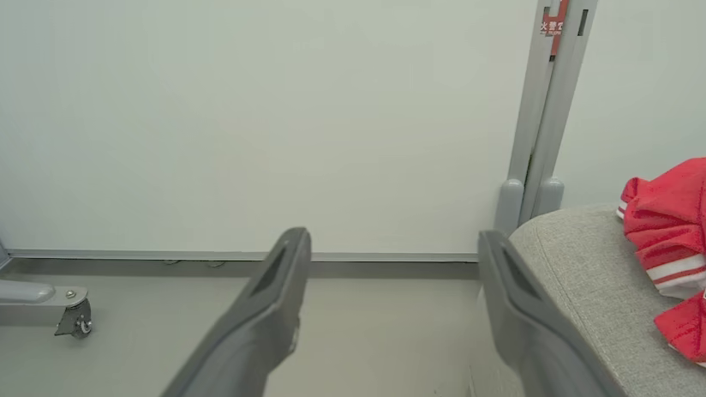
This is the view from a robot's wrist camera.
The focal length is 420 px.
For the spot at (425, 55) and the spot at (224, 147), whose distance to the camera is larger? the spot at (224, 147)
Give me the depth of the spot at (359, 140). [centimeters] 70.3 cm
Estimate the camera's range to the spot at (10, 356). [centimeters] 73.5 cm
